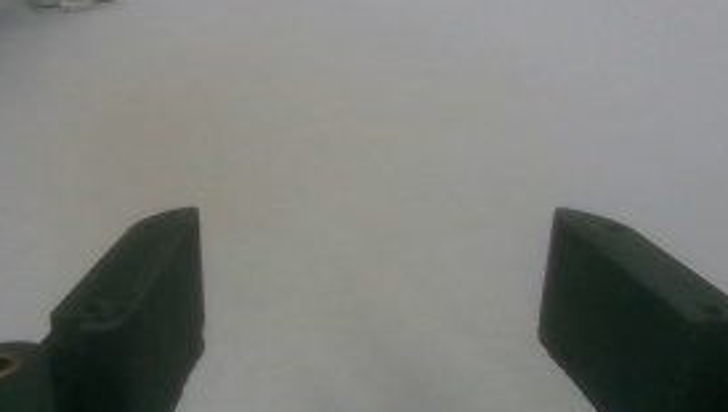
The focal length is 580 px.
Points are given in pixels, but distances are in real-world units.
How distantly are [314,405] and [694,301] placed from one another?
0.13 metres

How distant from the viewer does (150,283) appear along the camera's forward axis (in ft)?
0.26

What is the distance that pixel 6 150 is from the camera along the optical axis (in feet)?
0.91

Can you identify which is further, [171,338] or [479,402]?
[479,402]

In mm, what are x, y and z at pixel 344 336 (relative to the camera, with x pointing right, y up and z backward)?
(-7, -45, -200)

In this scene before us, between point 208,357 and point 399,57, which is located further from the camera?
point 399,57

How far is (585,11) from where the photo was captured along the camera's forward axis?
32.0cm

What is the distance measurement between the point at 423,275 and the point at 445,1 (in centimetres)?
19.0

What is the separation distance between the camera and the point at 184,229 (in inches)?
3.69

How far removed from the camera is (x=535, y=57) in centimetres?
29.7

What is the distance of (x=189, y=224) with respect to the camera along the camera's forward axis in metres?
0.10

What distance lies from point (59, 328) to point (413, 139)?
20.6 centimetres

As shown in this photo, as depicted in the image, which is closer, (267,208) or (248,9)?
(267,208)

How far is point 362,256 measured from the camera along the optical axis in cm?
22.1

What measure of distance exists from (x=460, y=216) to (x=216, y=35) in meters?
0.19

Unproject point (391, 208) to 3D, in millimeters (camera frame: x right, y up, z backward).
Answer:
(11, -1, -237)

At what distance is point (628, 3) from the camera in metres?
0.32

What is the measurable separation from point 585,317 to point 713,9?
287 millimetres

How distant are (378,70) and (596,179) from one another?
12.0 cm

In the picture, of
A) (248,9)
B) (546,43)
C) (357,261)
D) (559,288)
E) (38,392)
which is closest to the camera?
(38,392)

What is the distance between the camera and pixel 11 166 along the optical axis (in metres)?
0.27

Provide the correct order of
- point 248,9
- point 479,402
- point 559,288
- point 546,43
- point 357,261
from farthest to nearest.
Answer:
1. point 248,9
2. point 546,43
3. point 357,261
4. point 479,402
5. point 559,288

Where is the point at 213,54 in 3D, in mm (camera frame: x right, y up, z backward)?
(-85, 85, -320)
